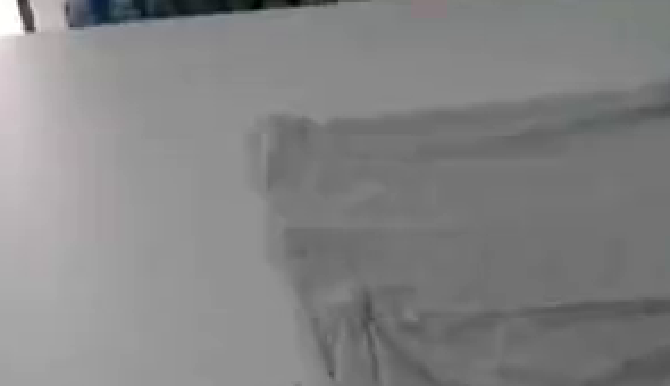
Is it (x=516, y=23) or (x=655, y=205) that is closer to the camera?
(x=655, y=205)

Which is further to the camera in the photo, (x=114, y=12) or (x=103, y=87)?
(x=114, y=12)

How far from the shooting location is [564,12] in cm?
66.2

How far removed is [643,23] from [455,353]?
0.426 metres

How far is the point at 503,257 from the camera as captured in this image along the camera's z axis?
0.389 meters

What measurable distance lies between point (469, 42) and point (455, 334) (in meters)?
0.339

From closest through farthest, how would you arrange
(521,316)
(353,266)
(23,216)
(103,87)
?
(521,316) → (353,266) → (23,216) → (103,87)

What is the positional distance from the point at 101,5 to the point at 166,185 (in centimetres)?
108.0

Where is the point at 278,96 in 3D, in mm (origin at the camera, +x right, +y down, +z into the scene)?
(-41, -70, 551)

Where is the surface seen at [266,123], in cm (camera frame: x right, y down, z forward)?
(-4.6, -4.7, 51.4)

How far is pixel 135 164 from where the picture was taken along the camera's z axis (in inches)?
18.96

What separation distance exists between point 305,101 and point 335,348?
24.6 cm

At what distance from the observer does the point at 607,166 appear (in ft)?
1.496

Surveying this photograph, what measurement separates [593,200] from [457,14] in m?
0.291

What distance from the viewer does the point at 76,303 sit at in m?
0.374

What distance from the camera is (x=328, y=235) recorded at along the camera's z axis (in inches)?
16.23

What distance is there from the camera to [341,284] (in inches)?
14.86

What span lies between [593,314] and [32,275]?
0.284 m

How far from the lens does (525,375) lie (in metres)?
0.317

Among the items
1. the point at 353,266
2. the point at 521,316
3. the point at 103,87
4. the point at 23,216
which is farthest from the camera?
the point at 103,87

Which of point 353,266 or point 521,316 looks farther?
point 353,266

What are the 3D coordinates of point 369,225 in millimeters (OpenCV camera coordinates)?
(19, 19, 417)

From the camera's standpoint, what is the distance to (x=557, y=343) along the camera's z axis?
333mm
